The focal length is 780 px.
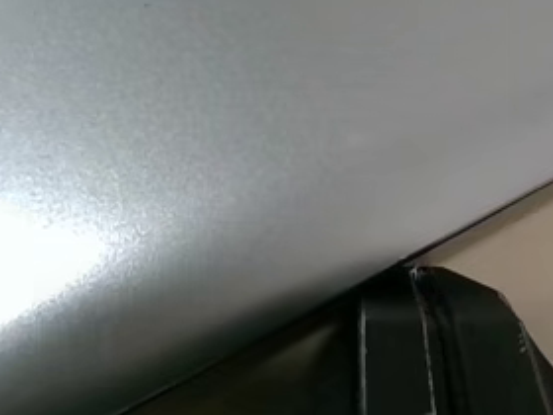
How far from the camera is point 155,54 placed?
8.0cm

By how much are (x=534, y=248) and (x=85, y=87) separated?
2.34 inches

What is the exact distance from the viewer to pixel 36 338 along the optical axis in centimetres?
7.3

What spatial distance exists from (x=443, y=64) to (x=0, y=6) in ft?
0.153

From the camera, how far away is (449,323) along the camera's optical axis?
0.071 metres

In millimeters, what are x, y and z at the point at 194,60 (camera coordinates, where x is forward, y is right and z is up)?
(81, -8, 15)

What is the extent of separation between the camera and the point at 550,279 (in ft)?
0.326

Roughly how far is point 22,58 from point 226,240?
26 mm

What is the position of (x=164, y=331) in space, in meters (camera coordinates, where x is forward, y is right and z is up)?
(0.076, -0.011, -0.012)

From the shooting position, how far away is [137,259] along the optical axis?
75 mm

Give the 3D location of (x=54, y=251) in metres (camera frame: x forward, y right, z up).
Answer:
(0.074, -0.020, -0.004)

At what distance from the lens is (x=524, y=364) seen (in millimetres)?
68

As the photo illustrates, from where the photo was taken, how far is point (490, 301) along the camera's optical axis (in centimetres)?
7.3

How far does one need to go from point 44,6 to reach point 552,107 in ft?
0.189

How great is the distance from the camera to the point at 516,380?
0.067m

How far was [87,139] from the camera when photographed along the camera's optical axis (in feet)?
0.252
